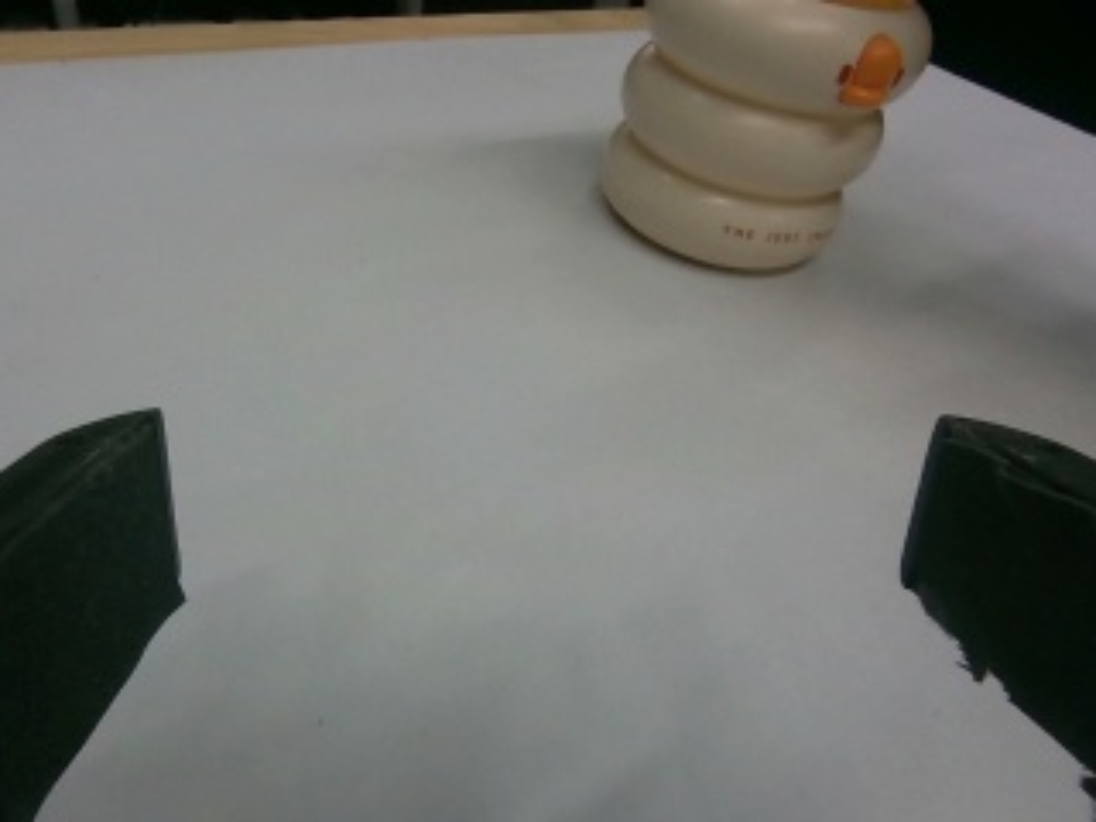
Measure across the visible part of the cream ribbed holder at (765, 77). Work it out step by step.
True size ~ 9.8 cm
Edge pixels: (614, 135), (881, 135)
Apparent size = 881 - 614 = 267 px
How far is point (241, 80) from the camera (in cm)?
36.3
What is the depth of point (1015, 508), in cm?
7.3
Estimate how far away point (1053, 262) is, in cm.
36.1
